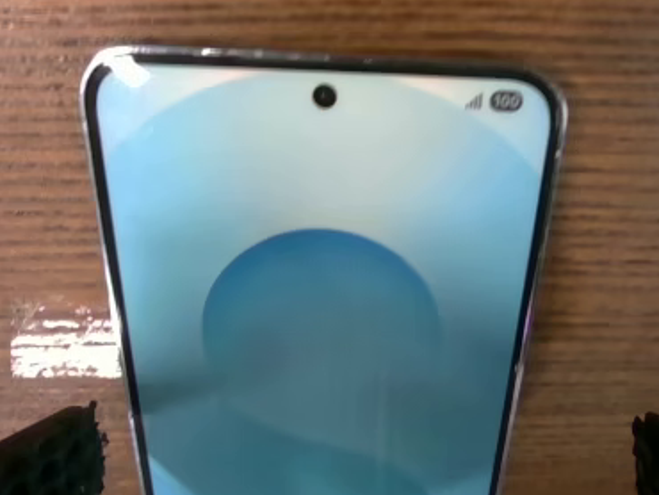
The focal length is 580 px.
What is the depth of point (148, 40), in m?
0.088
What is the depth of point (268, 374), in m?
0.103
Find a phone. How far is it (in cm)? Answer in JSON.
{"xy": [323, 184], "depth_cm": 9.1}
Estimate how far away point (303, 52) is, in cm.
8.8
